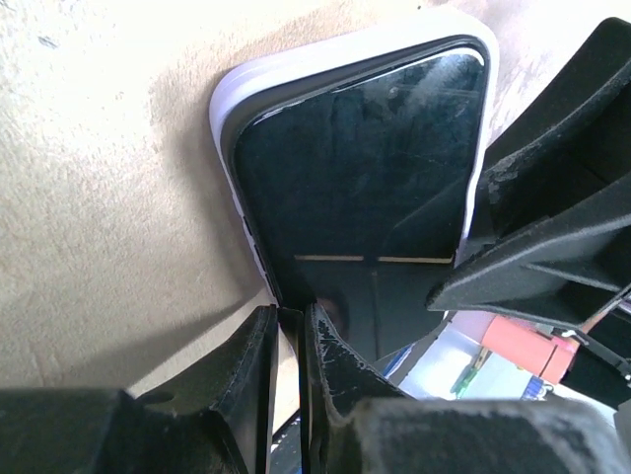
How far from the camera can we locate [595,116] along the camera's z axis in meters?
0.17

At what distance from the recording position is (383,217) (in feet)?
0.45

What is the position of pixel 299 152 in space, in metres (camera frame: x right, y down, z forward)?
(-0.004, -0.022, 0.111)

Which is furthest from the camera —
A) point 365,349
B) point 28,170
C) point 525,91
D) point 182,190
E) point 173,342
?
point 525,91

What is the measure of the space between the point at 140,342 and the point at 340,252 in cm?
6.7

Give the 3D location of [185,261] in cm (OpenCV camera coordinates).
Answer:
(-3.7, 0.7, 12.1)

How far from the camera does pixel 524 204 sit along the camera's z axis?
189 mm

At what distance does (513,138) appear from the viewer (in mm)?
169

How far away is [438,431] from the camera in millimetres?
31

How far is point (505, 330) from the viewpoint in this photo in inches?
29.55

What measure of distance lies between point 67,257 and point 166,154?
32 millimetres

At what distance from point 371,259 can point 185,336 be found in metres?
0.07

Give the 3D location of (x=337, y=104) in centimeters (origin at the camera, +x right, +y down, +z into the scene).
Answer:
(0.6, -3.3, 10.7)

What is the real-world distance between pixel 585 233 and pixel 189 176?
0.13 meters

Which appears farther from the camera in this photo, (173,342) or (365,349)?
(365,349)

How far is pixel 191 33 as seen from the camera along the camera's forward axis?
0.09 metres

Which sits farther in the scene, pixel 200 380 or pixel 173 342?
pixel 173 342

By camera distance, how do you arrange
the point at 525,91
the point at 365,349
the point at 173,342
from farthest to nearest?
the point at 525,91 → the point at 365,349 → the point at 173,342

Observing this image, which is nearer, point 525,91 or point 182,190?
point 182,190

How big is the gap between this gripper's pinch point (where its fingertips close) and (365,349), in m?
0.05

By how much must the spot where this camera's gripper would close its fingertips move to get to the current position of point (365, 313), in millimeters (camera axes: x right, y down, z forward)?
(28, 3, 17)

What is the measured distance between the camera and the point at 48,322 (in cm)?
9.6

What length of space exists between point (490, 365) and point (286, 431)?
77.6cm

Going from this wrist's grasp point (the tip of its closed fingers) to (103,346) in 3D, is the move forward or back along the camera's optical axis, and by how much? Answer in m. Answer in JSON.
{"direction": "back", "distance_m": 0.037}

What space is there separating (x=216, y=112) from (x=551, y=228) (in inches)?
4.64

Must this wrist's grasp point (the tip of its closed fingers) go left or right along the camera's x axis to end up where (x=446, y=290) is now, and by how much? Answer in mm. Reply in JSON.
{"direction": "right", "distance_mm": 54}

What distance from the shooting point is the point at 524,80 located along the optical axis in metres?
0.30
